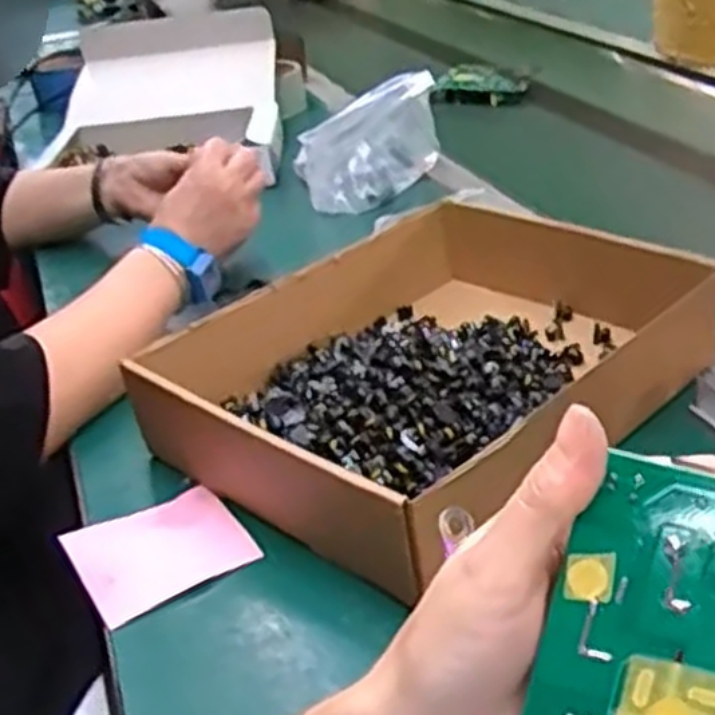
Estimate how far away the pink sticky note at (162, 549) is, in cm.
54.1
